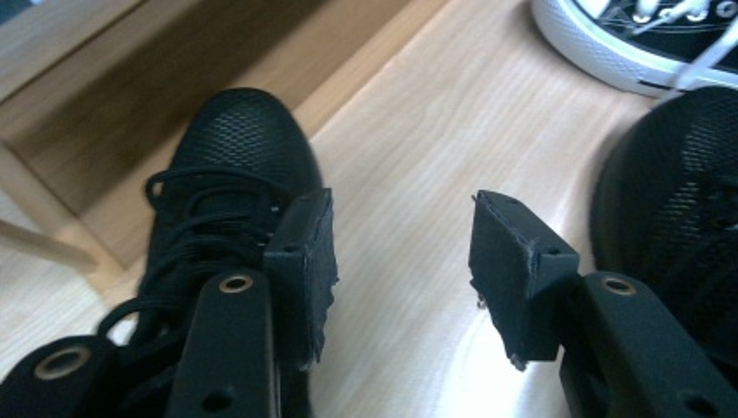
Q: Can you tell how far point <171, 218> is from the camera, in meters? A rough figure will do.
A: 0.18 meters
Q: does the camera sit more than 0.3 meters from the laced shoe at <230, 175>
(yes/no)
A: no
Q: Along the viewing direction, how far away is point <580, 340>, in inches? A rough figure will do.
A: 3 inches
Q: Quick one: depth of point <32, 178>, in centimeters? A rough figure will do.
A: 26 centimeters
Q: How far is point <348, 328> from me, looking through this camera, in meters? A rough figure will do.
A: 0.23 meters
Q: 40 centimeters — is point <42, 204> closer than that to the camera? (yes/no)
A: yes
